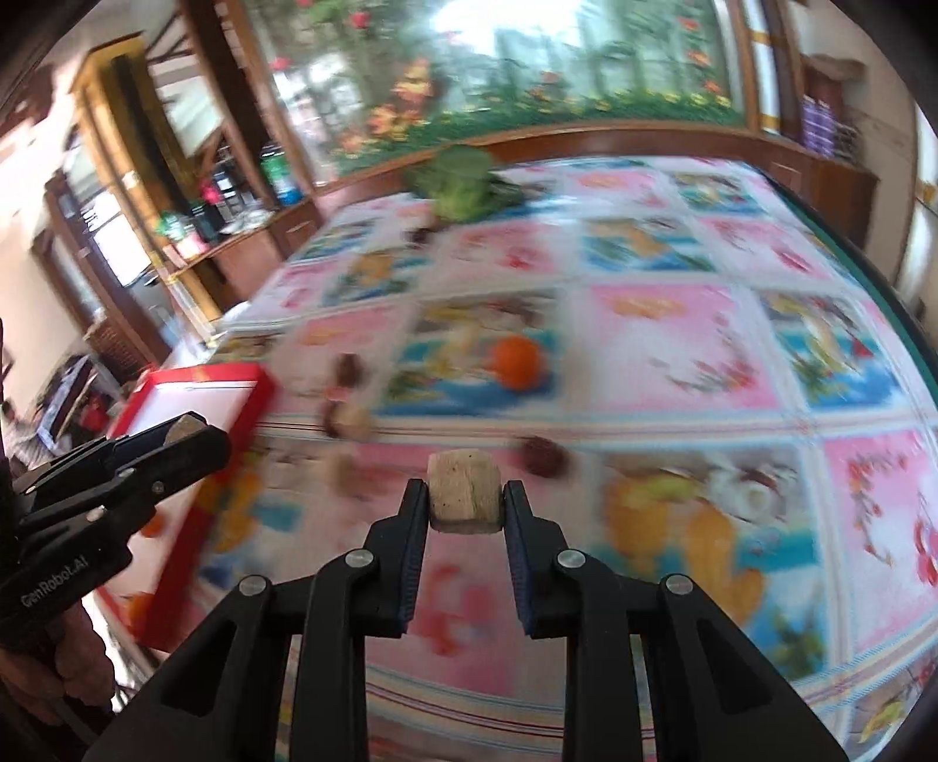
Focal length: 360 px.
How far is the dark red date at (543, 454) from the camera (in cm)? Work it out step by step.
Real size ≈ 1.9 cm
Opposite edges: (536, 476), (548, 439)
Apparent size = √((548 - 536)² + (476 - 439)²) = 39 px
Depth = focal length · real size / apparent size = 360 · 1.9 / 39 = 17.5 cm
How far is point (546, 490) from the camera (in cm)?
16.9
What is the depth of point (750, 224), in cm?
27.8
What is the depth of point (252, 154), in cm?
110.1
